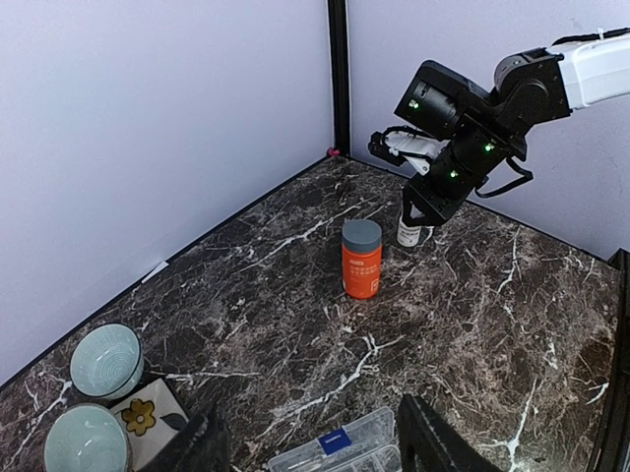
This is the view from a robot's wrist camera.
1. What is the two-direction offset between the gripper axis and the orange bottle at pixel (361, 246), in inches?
right by 2.5, down by 3.6
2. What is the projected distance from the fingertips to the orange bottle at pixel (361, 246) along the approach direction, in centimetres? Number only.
31.4
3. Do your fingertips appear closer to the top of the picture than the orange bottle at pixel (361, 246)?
no
